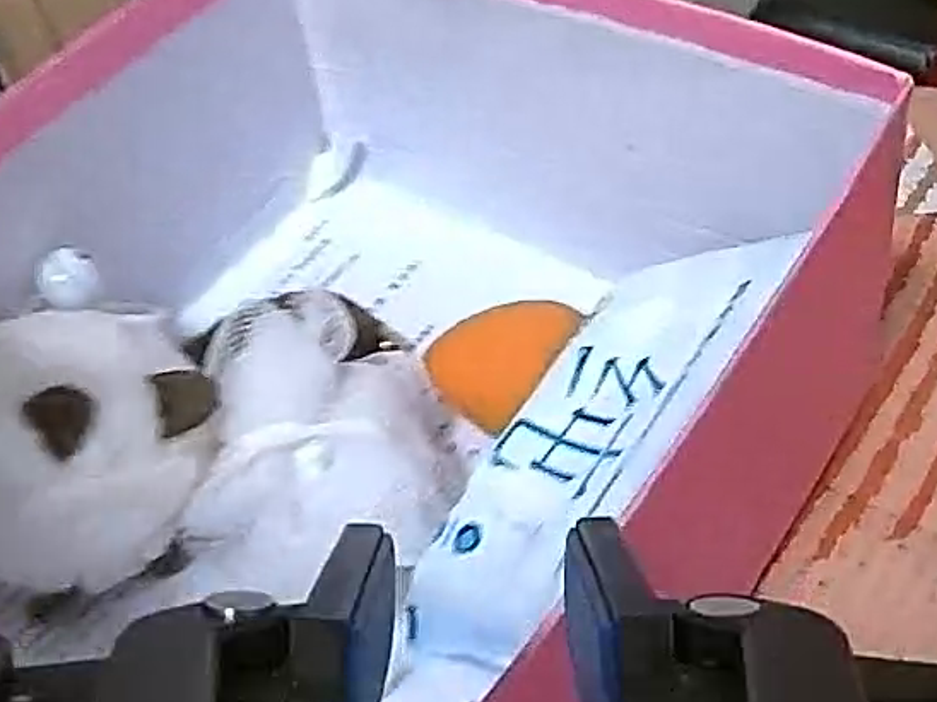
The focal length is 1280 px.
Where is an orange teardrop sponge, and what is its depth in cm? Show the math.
Pixel: (489, 361)
Opposite edges: (453, 407), (531, 299)
Apparent size = sqrt((531 - 453)^2 + (407 - 299)^2) = 133 px
True size: about 3.6 cm
Depth = focal length * true size / apparent size = 1280 * 3.6 / 133 = 34.6 cm
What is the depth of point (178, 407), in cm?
31.1
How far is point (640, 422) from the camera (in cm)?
28.3
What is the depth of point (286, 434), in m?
0.31
